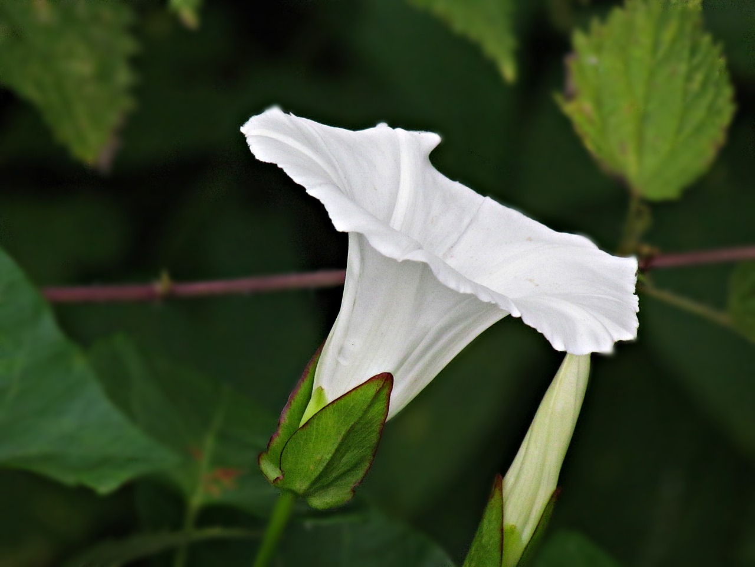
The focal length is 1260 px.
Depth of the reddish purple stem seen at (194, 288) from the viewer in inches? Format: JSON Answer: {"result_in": 8.0}
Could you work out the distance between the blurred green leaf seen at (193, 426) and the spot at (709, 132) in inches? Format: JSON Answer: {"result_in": 3.8}
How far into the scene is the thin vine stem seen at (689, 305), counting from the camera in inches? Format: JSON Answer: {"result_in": 8.0}
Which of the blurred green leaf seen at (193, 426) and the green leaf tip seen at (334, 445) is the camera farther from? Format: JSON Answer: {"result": "blurred green leaf"}
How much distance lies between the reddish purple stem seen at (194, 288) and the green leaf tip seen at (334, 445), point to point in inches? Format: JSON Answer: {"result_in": 2.3}
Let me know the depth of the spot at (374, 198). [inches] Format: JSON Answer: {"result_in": 6.5}
